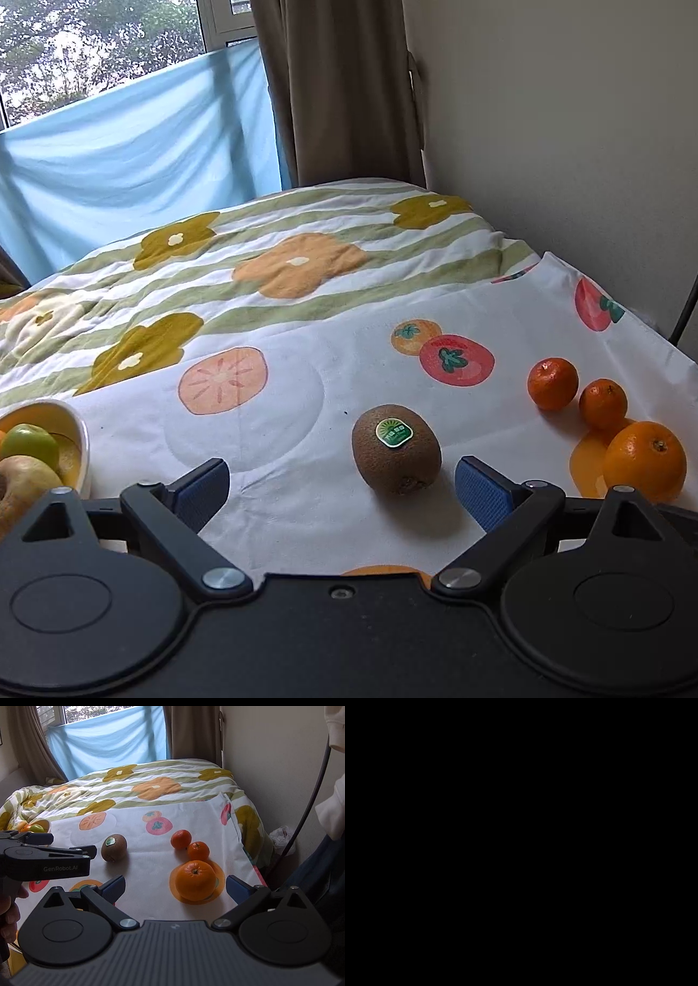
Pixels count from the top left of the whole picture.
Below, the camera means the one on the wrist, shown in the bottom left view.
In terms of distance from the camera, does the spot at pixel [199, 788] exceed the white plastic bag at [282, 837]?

Yes.

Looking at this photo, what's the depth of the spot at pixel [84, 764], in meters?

Approximately 1.421 m.

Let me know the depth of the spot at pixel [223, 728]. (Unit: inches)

Approximately 44.8 in.

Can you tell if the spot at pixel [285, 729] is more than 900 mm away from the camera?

No.

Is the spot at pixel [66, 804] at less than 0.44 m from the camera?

No.

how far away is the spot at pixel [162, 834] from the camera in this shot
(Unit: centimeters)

Approximately 33.5 cm.

